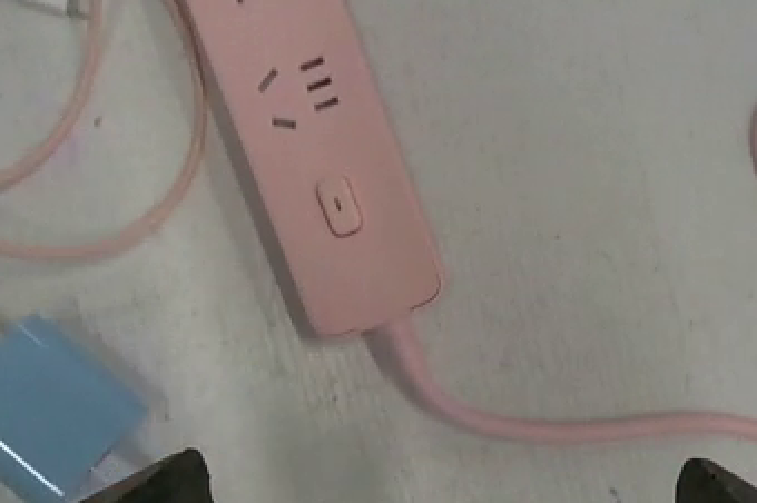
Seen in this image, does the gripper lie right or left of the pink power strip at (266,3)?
right

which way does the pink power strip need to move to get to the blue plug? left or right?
left

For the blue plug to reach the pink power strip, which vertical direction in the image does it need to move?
up

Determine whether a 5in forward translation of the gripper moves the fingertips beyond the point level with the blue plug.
Yes

